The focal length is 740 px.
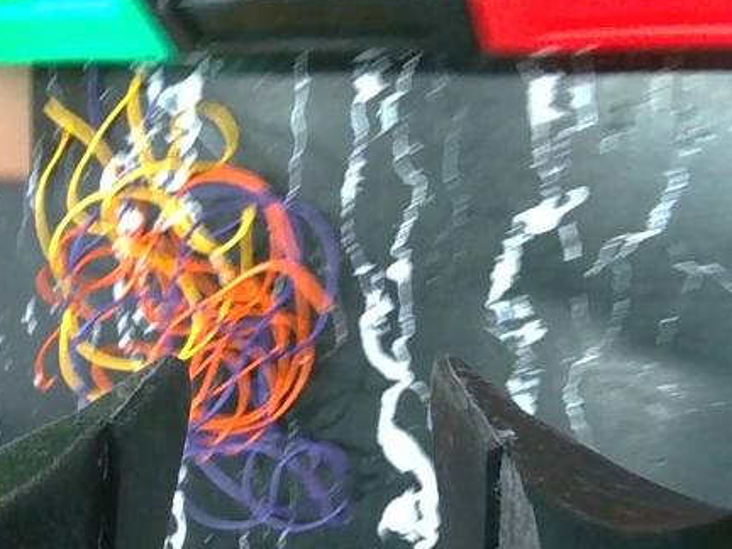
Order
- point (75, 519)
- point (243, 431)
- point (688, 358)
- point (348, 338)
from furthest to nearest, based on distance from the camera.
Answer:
1. point (243, 431)
2. point (348, 338)
3. point (688, 358)
4. point (75, 519)

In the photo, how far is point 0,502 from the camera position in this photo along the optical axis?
71 mm

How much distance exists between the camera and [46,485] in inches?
3.10

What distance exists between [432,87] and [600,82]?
57mm

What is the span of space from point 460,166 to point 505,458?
0.602ft

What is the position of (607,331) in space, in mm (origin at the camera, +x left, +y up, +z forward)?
(-79, -19, 244)

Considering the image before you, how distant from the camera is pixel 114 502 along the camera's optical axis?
93mm

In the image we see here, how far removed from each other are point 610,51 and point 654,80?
0.054ft

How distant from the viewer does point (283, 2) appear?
0.236 metres

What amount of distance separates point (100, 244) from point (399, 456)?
175mm

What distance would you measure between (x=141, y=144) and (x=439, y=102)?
143 millimetres

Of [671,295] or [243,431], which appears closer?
[671,295]

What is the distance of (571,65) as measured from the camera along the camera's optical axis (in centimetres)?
24.0

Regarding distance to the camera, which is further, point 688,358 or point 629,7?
point 688,358

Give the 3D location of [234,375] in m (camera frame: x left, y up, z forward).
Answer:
(0.056, -0.043, 0.311)

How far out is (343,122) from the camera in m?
0.281

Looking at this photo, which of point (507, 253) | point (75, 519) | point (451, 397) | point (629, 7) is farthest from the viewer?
point (507, 253)

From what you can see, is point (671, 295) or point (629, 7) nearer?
point (629, 7)

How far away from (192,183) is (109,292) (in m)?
0.075

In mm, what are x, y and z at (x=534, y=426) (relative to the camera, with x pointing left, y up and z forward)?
(-23, -21, 102)

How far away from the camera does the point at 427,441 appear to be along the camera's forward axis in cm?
27.9

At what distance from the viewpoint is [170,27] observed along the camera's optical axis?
0.847ft

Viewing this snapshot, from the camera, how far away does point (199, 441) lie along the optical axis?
1.070 feet
